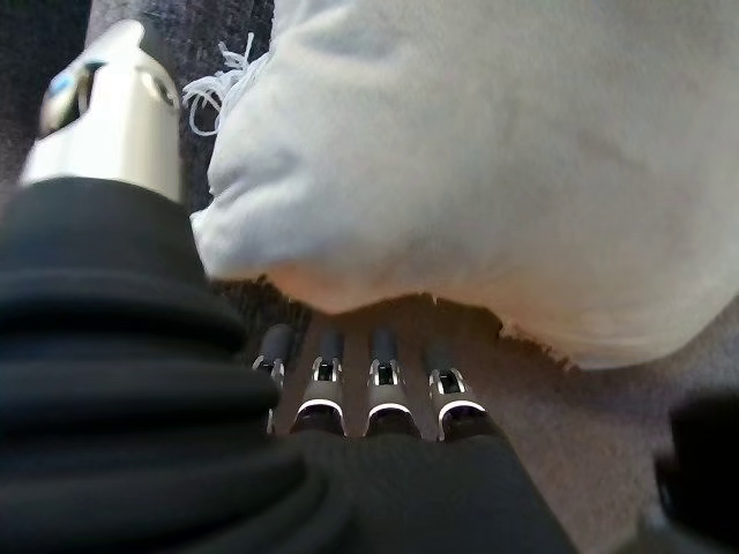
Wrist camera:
| range to pixel [603, 417] | 262 millimetres |
| pixel [644, 447] camera distance | 247 millimetres |
| d(pixel [680, 391], pixel [703, 366]) | 23 millimetres |
| pixel [703, 366] z distance from camera | 226 millimetres |
| Distance (pixel [631, 398], pixel [603, 417]) | 24 millimetres |
| measured depth of pixel [631, 398] | 252 millimetres |
| sensor-to-pixel [680, 391] distance | 235 millimetres |
